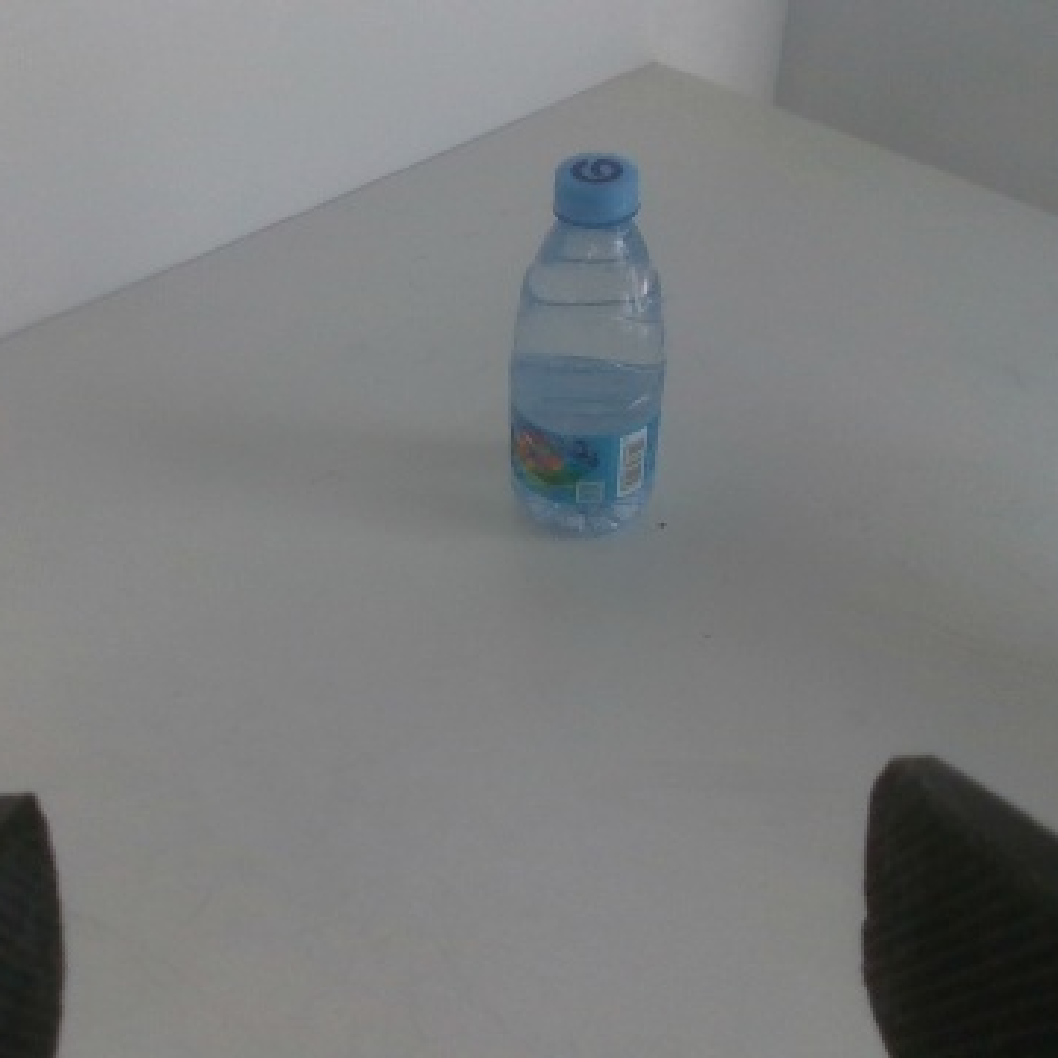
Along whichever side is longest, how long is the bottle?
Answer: 158 mm
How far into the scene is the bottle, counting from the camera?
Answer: 516 mm
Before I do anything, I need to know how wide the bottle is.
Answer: 58 mm
